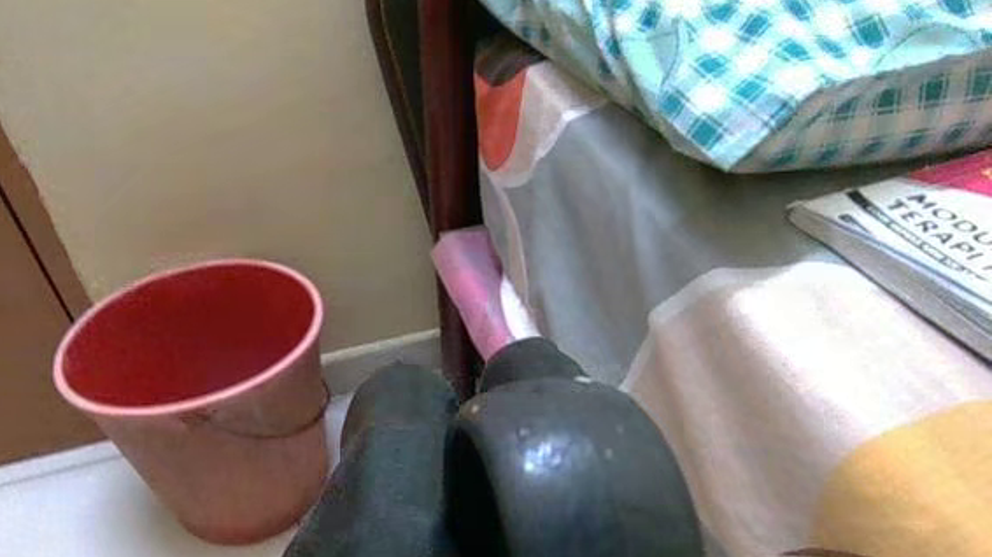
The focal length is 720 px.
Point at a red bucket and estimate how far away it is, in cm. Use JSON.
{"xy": [207, 415], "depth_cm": 73.0}
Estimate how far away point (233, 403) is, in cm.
73.3
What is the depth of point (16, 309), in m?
0.886
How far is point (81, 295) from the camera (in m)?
0.894
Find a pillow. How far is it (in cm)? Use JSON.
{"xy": [772, 56], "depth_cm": 33.8}
